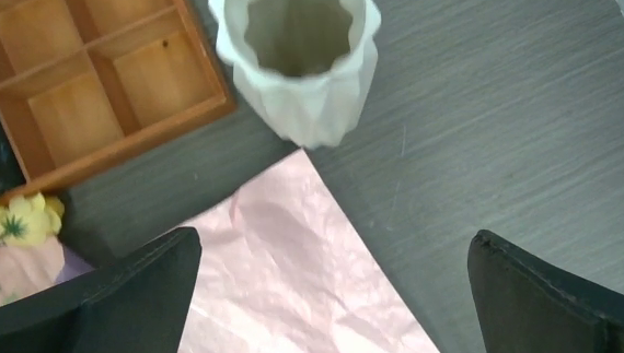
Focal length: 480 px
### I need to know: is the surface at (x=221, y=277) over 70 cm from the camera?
no

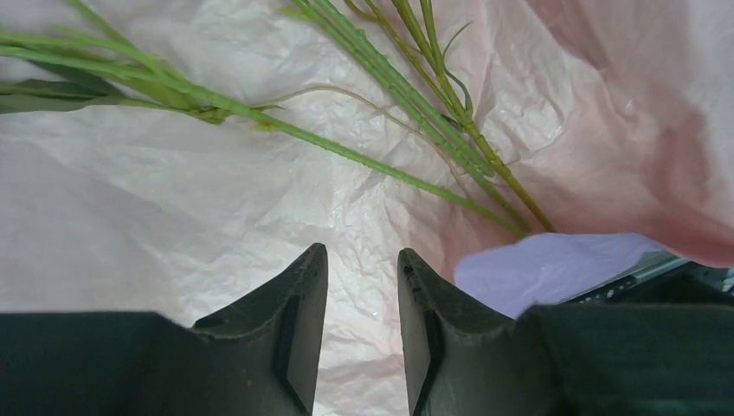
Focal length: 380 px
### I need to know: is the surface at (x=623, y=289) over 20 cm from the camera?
yes

